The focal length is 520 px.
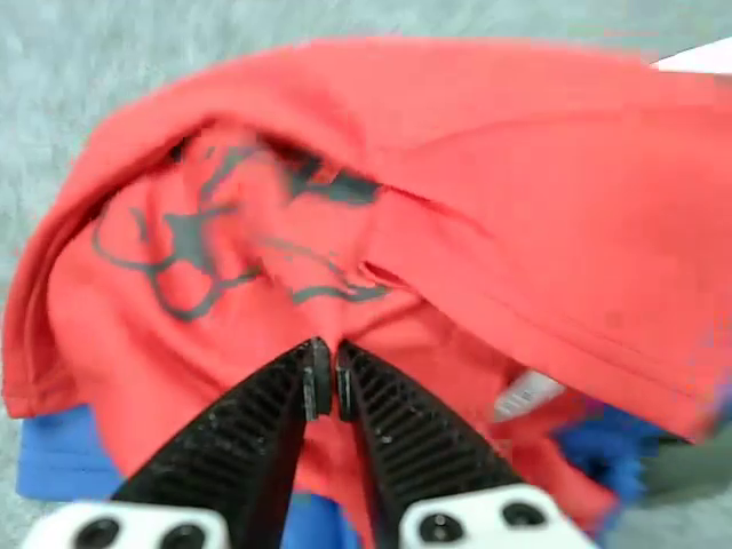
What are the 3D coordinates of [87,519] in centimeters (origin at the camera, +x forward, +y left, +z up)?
(7.2, 3.6, -3.5)

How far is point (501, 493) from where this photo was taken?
7.8cm

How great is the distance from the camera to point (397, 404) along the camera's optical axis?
4.13 inches

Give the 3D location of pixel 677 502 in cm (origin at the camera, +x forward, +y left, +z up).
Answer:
(21.2, -13.3, -9.6)

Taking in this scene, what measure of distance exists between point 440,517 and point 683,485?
0.189m

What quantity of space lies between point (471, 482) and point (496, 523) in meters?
0.012

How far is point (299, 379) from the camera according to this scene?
0.383 feet

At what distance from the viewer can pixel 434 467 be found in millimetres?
88

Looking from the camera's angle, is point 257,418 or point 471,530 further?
point 257,418

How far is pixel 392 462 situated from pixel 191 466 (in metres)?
0.034

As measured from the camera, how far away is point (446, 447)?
0.092 m

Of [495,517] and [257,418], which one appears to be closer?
[495,517]

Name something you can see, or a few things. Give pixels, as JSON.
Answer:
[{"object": "red shirt", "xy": [515, 206]}]

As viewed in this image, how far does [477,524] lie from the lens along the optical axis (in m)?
0.073

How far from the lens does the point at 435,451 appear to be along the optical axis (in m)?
0.092

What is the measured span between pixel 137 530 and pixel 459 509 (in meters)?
0.045

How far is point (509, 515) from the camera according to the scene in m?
0.076
